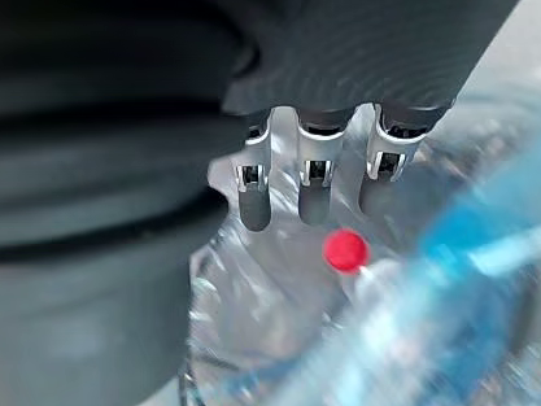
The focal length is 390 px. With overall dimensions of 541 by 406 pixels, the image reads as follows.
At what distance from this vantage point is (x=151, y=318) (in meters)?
0.060

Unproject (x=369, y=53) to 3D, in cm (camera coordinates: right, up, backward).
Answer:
(1.7, 2.5, -6.9)

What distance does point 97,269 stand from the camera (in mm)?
51

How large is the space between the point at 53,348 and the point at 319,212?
0.135m

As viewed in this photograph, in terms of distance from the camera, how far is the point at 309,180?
16.3 cm

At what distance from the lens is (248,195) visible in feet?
0.519

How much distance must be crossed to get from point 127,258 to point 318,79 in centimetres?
4.8

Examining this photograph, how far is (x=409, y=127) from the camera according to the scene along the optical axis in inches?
4.76

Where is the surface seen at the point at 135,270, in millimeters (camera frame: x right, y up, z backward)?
(-19, -9, -55)

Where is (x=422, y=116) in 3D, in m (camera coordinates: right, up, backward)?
(0.043, 0.024, -0.111)

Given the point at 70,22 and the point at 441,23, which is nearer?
the point at 70,22

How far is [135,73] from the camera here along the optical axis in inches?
1.89

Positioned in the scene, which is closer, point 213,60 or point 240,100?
point 213,60

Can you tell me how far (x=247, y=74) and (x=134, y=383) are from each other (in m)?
0.054

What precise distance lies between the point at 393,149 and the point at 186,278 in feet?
0.321

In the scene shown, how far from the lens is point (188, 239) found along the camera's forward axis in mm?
60

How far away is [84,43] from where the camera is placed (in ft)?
0.144

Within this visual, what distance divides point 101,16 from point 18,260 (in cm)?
3.0

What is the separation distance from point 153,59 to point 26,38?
0.50 inches

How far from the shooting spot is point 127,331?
0.058 m
